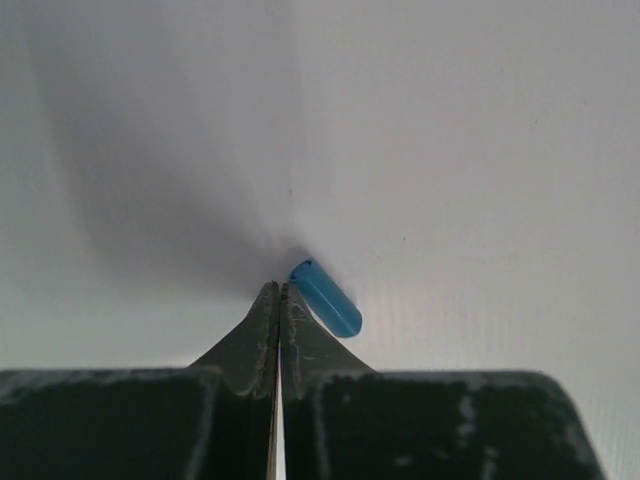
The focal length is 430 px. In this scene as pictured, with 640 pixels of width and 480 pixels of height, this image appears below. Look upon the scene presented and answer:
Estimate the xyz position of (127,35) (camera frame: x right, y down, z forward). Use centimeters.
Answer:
(-5.6, -6.0, 12.1)

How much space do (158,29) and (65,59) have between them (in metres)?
0.028

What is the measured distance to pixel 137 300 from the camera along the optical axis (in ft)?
0.456

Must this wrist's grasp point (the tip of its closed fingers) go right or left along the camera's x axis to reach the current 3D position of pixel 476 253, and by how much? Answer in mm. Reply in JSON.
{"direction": "right", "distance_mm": 75}

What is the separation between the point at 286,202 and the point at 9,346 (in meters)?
0.102

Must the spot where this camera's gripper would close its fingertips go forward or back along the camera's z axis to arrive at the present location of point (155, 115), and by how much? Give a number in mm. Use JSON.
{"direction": "back", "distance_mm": 21}

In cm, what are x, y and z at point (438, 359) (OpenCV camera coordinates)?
(4.9, 5.0, 18.3)

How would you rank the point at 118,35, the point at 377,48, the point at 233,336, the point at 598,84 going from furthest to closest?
the point at 598,84 → the point at 377,48 → the point at 118,35 → the point at 233,336

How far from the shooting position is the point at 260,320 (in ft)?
0.349

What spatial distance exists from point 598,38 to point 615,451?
0.199m

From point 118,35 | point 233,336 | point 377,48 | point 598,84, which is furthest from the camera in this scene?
point 598,84

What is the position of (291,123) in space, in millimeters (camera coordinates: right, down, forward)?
(-10, -38, 141)

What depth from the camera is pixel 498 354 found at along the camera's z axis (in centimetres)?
19.2

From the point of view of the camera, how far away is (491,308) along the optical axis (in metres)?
0.184

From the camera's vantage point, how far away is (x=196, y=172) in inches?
5.34

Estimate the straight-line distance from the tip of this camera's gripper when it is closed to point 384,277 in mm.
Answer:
42

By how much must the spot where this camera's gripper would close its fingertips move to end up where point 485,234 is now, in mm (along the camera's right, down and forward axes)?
(79, -20, 26)

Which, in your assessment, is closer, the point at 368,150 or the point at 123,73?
the point at 123,73

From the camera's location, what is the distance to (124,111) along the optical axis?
12.5 centimetres

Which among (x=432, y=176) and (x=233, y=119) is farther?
(x=432, y=176)

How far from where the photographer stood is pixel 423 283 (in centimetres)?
17.1

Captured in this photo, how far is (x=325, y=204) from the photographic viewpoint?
151 millimetres

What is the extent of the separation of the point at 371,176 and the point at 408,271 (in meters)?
0.040

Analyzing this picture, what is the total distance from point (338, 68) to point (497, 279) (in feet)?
0.348

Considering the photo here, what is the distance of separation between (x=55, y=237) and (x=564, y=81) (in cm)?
18.9

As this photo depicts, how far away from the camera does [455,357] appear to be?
18.5 centimetres

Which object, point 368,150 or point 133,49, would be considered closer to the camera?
point 133,49
